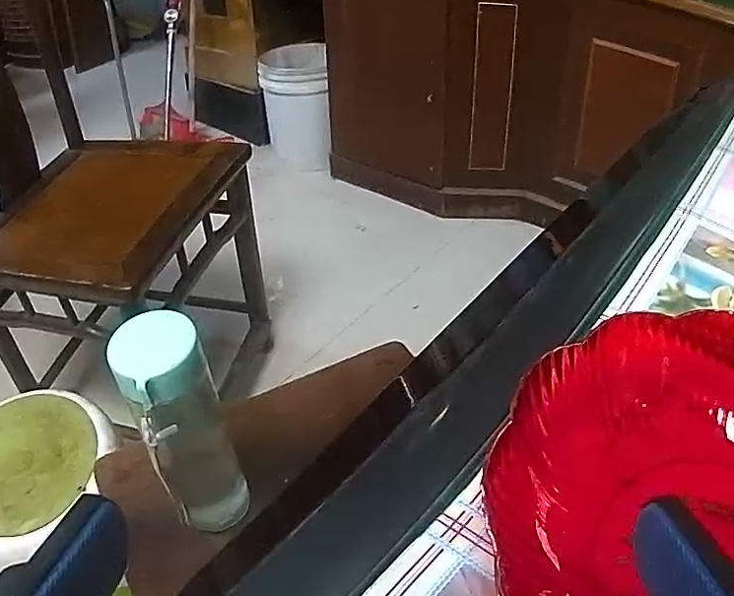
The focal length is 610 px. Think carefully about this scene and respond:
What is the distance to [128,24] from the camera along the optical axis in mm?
3341

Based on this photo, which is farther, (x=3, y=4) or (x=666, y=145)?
(x=3, y=4)

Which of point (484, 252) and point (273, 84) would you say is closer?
point (484, 252)

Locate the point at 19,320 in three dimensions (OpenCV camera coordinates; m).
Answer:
(-0.568, 0.032, 0.877)

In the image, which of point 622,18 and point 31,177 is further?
point 622,18

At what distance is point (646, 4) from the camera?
46.09 inches

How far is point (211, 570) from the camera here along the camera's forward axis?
21.6 cm

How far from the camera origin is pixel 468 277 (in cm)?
150.5

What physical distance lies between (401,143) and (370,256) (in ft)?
1.137

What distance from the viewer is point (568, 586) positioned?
0.186 meters

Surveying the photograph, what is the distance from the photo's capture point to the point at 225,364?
125.0cm

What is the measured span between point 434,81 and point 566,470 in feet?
4.626

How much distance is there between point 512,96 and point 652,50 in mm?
394

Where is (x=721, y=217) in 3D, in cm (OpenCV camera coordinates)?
(25.2, -6.0, 37.9)

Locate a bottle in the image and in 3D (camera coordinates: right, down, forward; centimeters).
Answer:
(182, 425), at (-12.6, 8.5, 39.4)

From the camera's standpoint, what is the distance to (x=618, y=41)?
49.94 inches

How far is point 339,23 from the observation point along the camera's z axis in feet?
5.133

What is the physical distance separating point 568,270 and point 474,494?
0.523 feet
